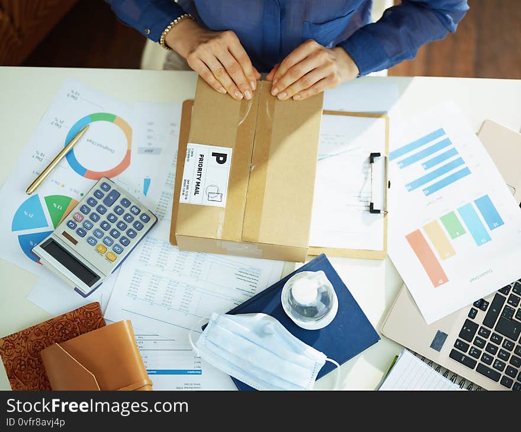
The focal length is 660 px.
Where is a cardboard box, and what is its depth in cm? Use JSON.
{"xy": [248, 176], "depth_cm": 87.5}
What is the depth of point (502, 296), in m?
0.942
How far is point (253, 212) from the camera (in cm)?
86.8
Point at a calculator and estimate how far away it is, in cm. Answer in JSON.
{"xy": [95, 237], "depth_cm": 95.3}
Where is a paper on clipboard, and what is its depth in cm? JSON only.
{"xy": [350, 186], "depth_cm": 97.5}
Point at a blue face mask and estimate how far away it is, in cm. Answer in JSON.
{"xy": [259, 352], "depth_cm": 91.8}
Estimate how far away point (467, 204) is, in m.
0.972
